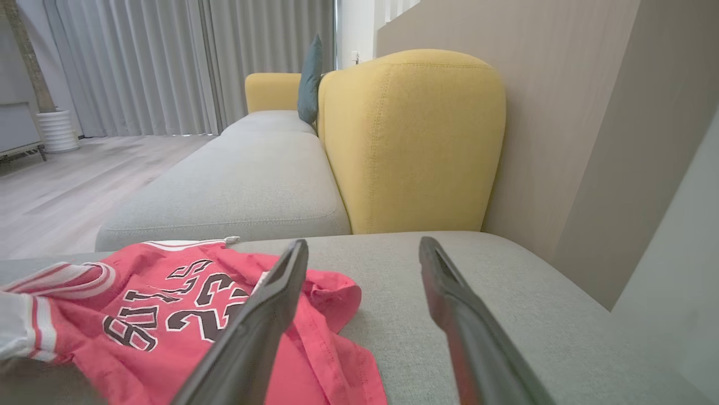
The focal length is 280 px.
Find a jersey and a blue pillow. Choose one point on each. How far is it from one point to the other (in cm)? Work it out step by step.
Jersey: at (128, 314), depth ≈ 28.2 cm
Blue pillow: at (308, 100), depth ≈ 170.7 cm
Offset in the image plane ≈ 86.9 cm
Depth offset = 170.7 - 28.2 = 142.5 cm
Total distance = √(offset in the image plane² + depth offset²) = √(86.9² + 142.5²) = 166.9 cm
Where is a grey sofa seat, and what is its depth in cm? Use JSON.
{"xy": [587, 361], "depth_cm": 26.8}
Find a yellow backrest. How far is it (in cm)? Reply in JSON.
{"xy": [410, 120], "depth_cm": 51.8}
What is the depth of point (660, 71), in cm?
37.7
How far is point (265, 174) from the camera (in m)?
0.803
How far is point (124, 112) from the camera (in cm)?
311.7
